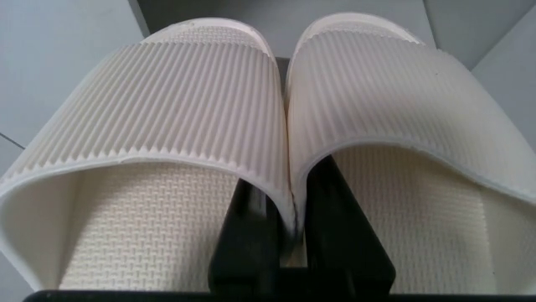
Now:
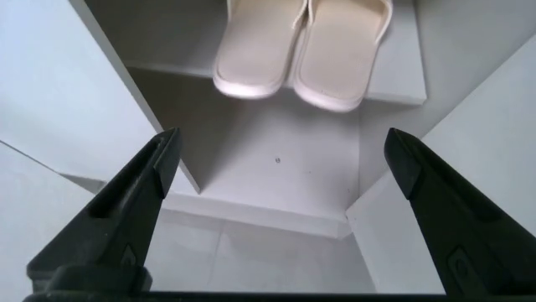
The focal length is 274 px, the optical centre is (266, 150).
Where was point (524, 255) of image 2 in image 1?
on the gripper
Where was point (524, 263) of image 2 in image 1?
on the gripper
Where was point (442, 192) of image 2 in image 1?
on the gripper
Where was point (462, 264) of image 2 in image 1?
on the gripper
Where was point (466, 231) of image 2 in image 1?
on the gripper
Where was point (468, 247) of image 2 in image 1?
on the gripper
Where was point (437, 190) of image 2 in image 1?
on the gripper
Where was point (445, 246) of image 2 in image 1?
on the gripper
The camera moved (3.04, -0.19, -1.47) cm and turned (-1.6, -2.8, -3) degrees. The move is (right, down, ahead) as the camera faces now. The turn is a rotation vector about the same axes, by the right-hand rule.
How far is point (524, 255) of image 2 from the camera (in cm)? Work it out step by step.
Same point in image 1: it moves with the camera, so can't triangulate
Estimated depth ~ 6.5 cm
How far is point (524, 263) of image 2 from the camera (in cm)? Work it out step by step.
Same point in image 1: it moves with the camera, so can't triangulate
Estimated depth ~ 6.4 cm
